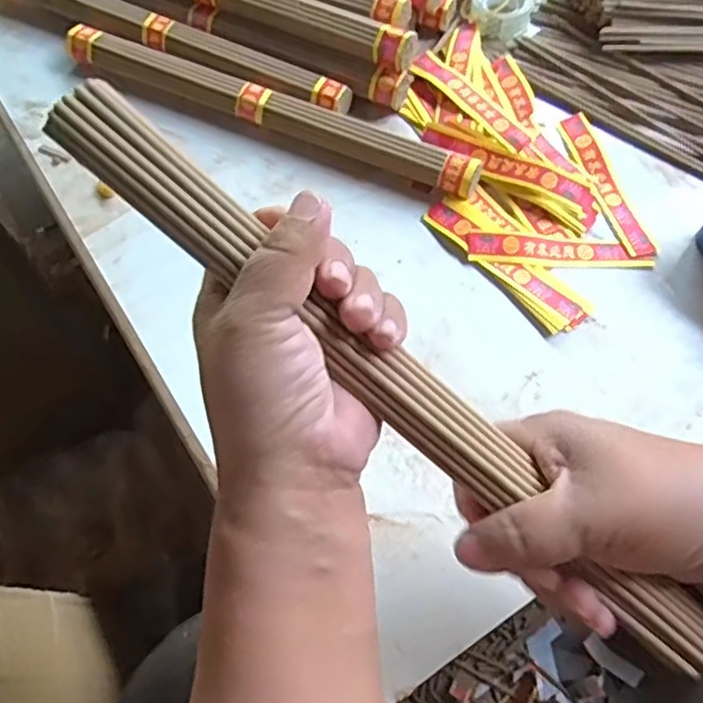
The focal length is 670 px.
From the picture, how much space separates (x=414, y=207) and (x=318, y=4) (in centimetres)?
16.9

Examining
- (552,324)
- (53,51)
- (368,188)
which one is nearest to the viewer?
(552,324)

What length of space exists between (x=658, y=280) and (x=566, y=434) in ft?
0.679

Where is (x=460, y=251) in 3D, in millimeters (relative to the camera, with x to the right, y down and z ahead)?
(69, -64, 425)

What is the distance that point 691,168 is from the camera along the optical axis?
0.453 meters

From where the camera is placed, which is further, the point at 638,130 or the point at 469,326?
the point at 638,130

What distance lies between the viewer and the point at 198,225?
0.245m

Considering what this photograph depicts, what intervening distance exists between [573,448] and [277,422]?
112 millimetres

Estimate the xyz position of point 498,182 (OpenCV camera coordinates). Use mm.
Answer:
(97, -111, 443)

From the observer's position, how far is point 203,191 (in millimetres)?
247

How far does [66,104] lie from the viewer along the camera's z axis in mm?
240

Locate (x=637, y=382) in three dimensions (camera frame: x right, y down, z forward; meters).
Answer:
(0.166, 0.018, 0.390)

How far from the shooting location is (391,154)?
44.9cm

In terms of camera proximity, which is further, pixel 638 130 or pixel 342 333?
pixel 638 130

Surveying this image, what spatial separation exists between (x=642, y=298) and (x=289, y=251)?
26.9 cm

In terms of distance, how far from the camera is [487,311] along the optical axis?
411mm

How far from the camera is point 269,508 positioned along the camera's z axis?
0.756 ft

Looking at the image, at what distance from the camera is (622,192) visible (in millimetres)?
452

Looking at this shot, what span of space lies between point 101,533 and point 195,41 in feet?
1.591

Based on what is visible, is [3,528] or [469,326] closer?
[469,326]

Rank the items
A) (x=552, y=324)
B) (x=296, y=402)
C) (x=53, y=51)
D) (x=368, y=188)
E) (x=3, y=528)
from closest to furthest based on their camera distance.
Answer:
(x=296, y=402) → (x=552, y=324) → (x=368, y=188) → (x=53, y=51) → (x=3, y=528)

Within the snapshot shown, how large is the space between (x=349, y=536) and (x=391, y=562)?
109 mm

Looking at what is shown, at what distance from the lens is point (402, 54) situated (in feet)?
1.487
